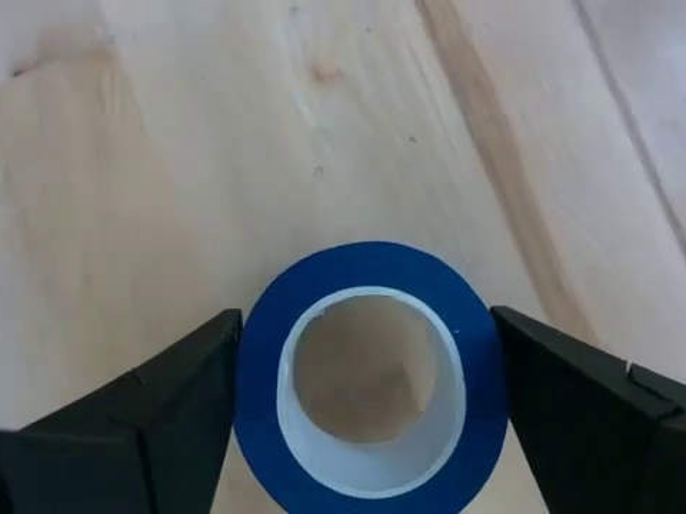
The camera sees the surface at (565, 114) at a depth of 13.8 cm.
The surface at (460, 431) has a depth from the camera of 9.4 cm.
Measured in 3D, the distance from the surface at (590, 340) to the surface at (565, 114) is 6.6 cm.
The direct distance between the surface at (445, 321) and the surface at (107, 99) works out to 11.8 cm.
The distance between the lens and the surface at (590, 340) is 13.6 cm.
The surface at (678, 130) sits 13.8 cm from the camera.
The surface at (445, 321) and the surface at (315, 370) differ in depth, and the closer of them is the surface at (445, 321).
